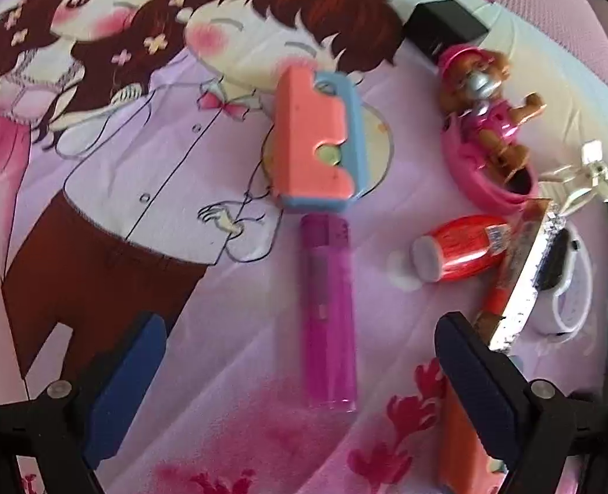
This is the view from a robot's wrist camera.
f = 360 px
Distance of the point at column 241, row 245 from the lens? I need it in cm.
14.6
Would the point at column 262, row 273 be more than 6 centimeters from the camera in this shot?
Yes.
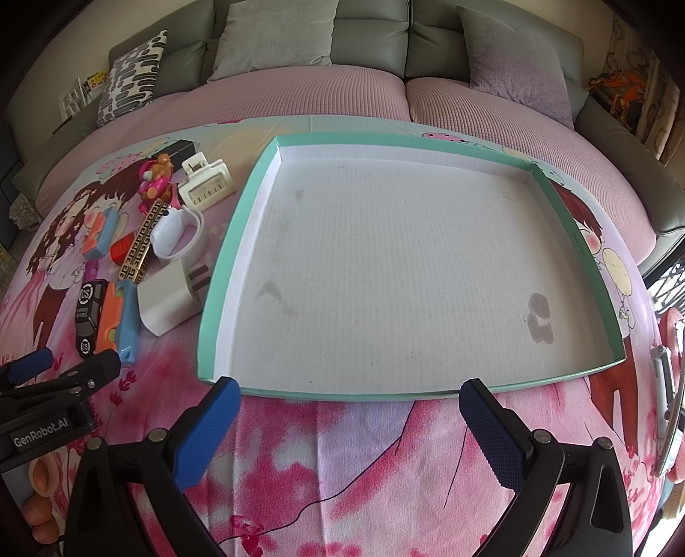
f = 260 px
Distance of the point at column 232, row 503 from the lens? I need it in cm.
10.3
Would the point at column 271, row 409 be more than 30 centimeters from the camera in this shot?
No.
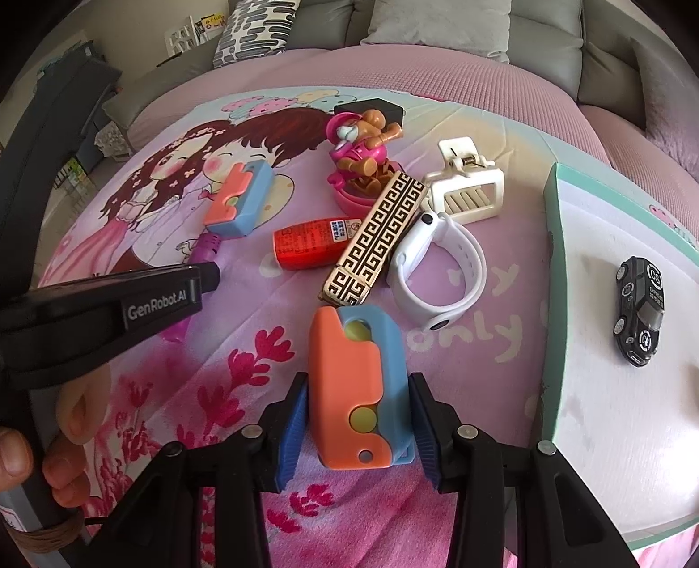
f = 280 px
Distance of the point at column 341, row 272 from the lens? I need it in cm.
12.9
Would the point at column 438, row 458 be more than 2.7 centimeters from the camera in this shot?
Yes.
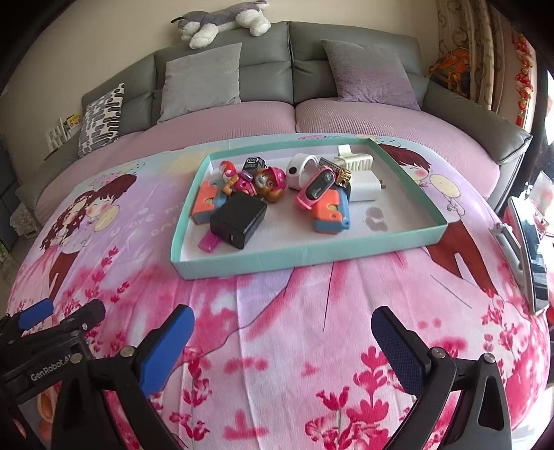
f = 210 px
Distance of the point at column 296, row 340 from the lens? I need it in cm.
15.3
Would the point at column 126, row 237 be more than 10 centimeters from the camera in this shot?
Yes.
